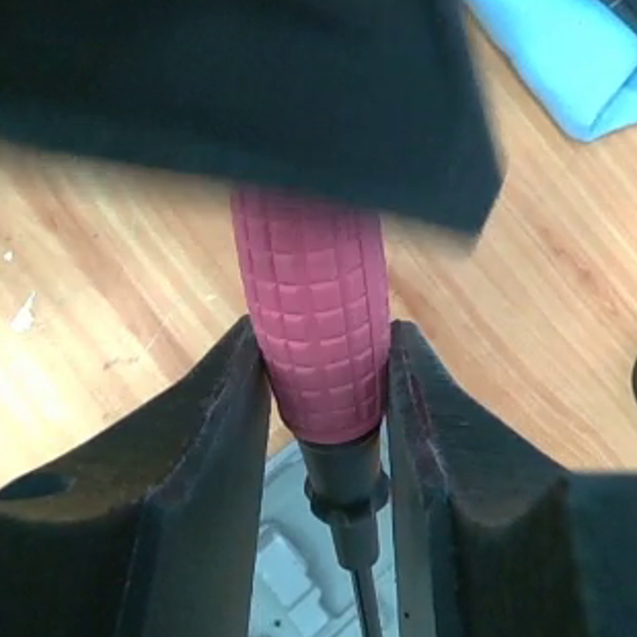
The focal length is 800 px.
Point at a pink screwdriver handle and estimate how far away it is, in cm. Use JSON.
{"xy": [313, 261], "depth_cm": 11.2}
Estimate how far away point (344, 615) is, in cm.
33.8
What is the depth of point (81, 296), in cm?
35.1
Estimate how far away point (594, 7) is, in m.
0.377
